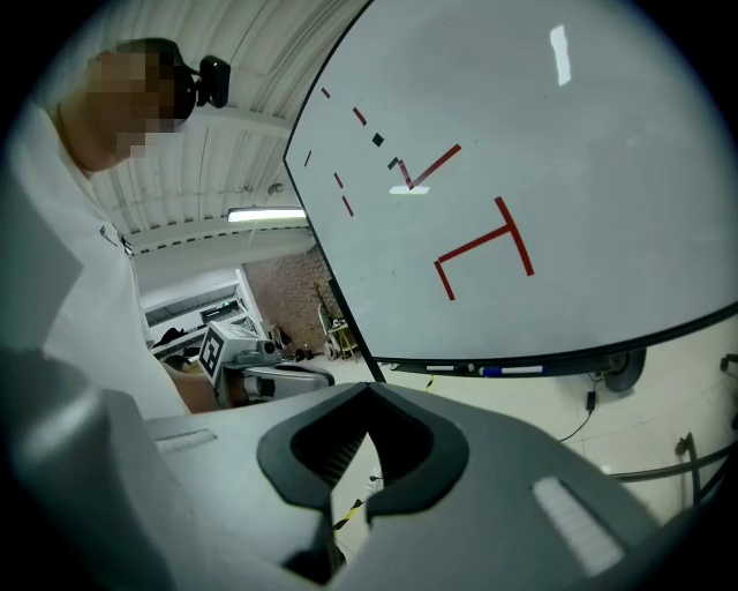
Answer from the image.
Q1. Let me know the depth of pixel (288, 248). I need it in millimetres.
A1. 2955 mm from the camera.

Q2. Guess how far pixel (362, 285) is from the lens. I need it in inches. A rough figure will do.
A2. Maybe 20 in.

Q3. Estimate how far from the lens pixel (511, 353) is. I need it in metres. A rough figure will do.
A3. Approximately 0.26 m.

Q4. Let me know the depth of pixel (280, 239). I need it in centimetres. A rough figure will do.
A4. Approximately 281 cm.

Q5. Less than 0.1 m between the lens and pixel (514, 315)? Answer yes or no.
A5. No

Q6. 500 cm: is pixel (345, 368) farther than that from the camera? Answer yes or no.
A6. No

